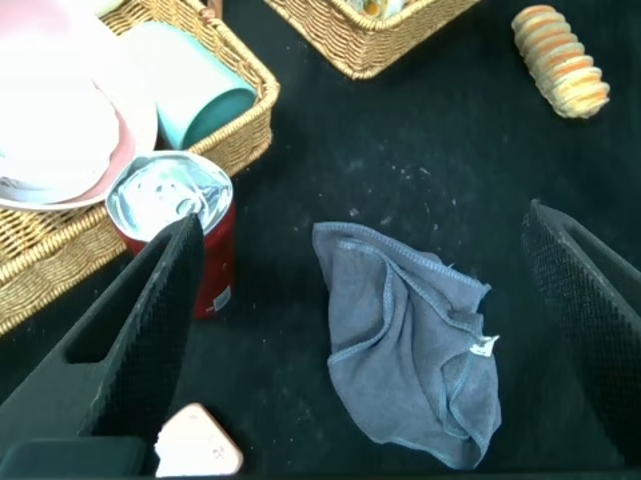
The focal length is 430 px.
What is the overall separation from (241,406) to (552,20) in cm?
50.7

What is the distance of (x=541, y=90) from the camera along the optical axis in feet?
1.556

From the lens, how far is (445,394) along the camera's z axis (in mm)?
303

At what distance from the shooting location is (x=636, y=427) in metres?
0.078

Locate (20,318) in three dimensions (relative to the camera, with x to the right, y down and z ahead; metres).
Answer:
(-0.211, 0.055, 0.305)

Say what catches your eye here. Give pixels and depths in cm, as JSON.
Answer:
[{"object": "cloth", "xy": [410, 339], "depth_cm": 31.7}]

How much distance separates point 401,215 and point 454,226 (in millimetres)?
52

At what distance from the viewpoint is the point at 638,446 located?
78 mm

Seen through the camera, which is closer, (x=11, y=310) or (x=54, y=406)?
(x=54, y=406)

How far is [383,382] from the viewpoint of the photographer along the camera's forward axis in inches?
11.93

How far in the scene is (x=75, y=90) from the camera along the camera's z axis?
299 millimetres

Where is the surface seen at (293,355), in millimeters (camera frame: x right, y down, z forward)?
(-21, 88, 330)

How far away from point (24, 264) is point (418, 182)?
12.45 inches

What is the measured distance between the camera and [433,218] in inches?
15.58

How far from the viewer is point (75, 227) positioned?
10.77 inches

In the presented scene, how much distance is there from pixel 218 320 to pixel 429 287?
0.162 m

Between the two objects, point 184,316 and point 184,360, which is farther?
point 184,360
